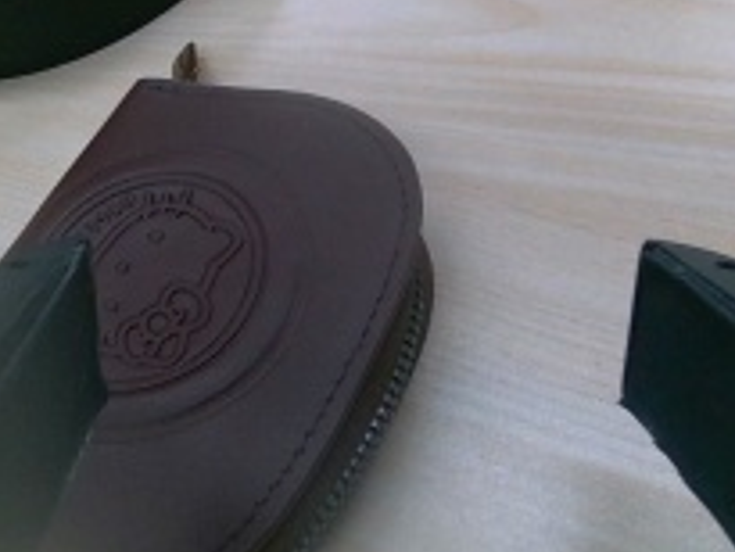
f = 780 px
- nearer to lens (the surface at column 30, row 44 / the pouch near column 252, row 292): the pouch near column 252, row 292
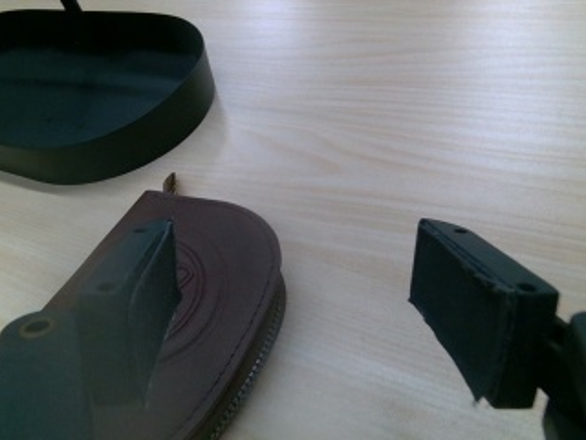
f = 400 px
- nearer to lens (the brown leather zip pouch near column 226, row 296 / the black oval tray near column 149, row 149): the brown leather zip pouch
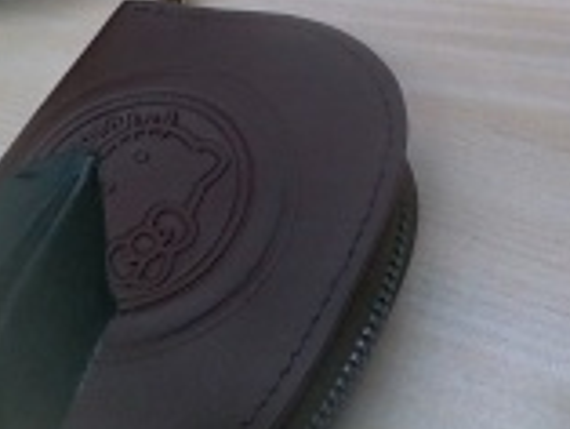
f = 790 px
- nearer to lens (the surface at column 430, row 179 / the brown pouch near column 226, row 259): the brown pouch near column 226, row 259
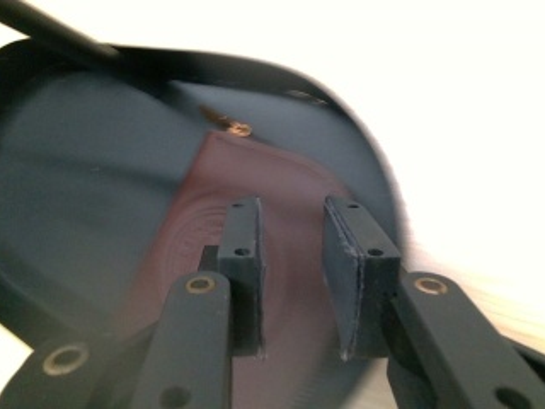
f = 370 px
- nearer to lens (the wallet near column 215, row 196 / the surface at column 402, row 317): the surface at column 402, row 317
